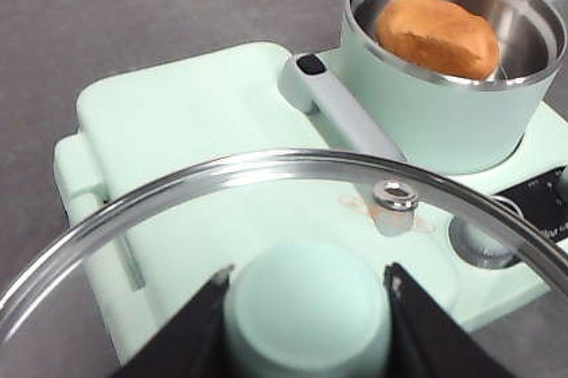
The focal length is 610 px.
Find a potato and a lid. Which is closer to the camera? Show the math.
Potato: pixel (436, 36), depth ≈ 42.5 cm
Lid: pixel (121, 248), depth ≈ 18.0 cm
Depths: 18.0 < 42.5
Closer to the camera: lid
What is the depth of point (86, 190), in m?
0.379
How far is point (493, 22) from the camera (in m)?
0.493
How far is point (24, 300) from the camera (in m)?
0.160
